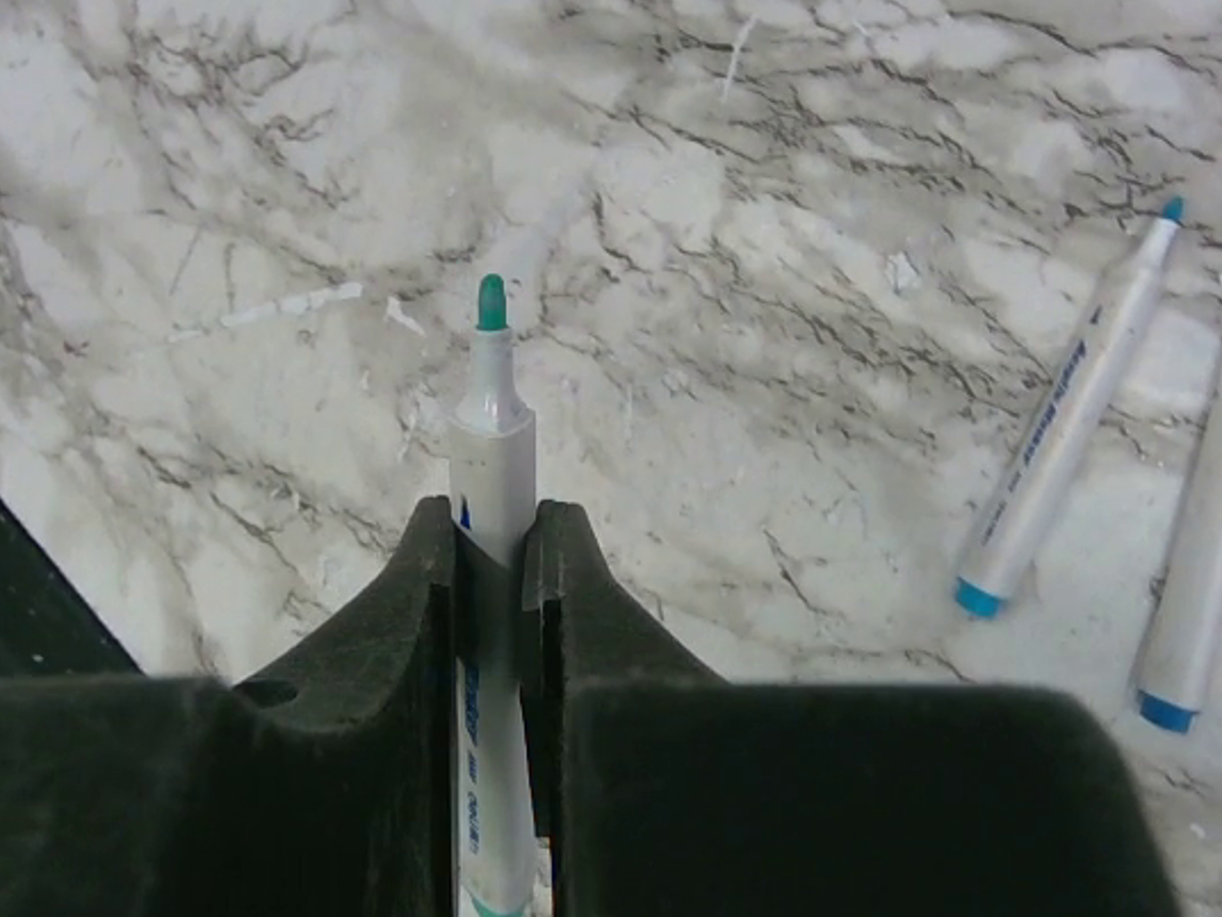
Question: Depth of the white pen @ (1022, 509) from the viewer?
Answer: around 22.0 centimetres

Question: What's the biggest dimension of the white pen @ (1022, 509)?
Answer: around 11.1 centimetres

